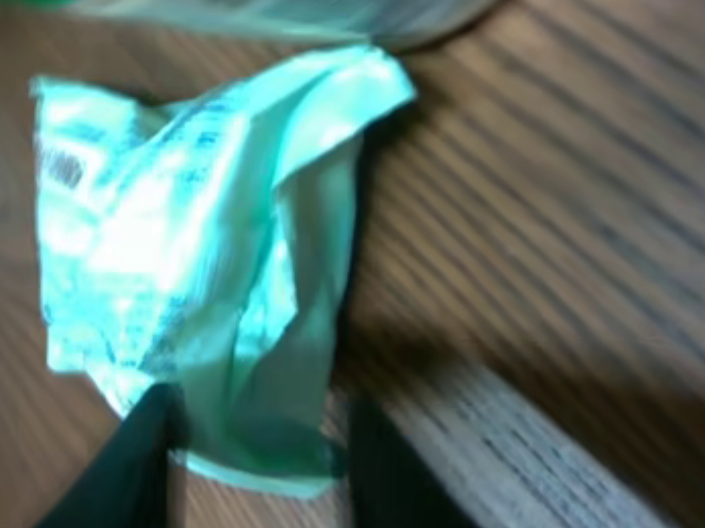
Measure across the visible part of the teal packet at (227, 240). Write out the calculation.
Actual span: about 6.6 cm
Edges: (223, 87), (235, 483)
Span in pixels = sqrt((235 - 223)^2 + (483 - 87)^2) = 396 px
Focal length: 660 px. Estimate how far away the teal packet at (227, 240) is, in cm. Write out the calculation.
Depth = focal length * actual span / span in pixels = 660 * 6.6 / 396 = 11.0 cm
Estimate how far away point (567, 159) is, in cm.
9.6
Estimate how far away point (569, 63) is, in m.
0.10
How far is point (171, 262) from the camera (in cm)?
11.2
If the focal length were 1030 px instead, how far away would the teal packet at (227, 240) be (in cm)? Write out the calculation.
Depth = focal length * actual span / span in pixels = 1030 * 6.6 / 396 = 17.2 cm
